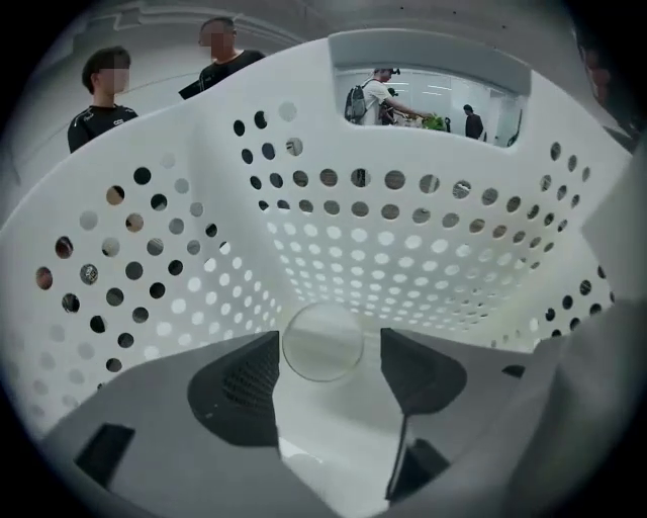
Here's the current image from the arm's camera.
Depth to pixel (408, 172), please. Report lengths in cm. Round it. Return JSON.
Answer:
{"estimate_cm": 6}
